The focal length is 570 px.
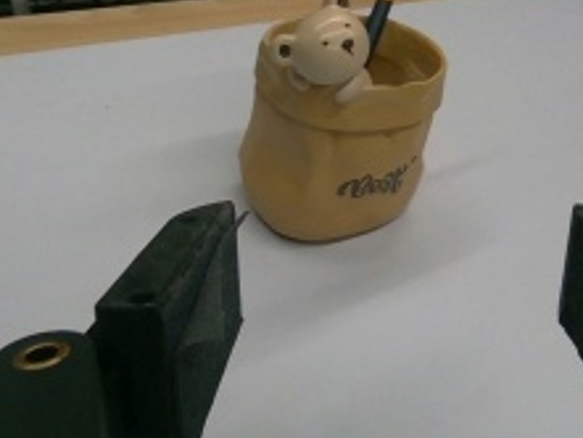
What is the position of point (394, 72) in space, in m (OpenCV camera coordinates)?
(0.048, -0.068, 0.263)

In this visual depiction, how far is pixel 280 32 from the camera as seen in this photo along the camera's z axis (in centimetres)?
24.2

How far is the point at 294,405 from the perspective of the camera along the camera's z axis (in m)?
0.196

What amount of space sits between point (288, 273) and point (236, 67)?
179 millimetres

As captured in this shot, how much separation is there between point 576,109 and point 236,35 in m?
0.242

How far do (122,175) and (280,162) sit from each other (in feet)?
0.290

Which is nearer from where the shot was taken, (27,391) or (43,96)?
(27,391)

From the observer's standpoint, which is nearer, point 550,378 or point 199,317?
point 199,317

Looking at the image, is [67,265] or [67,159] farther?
[67,159]

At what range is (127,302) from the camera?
0.072 meters

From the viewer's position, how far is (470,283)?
24.6 centimetres

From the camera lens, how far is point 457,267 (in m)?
0.252

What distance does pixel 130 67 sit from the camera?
357 mm

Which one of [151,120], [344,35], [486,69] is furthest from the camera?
[486,69]

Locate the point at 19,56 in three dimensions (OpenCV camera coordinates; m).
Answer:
(-0.159, -0.096, 0.352)

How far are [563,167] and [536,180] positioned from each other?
2.7 centimetres

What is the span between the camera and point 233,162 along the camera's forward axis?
295 mm

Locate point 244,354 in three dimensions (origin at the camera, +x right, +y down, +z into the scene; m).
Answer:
(-0.017, 0.049, 0.209)

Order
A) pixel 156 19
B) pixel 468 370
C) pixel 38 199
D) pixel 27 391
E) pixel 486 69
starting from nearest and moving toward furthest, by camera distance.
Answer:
pixel 27 391, pixel 468 370, pixel 38 199, pixel 486 69, pixel 156 19

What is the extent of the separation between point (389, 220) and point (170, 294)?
0.201m

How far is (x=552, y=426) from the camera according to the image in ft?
0.645

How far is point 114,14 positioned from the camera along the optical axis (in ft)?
1.490

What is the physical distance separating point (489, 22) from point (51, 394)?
1.622ft
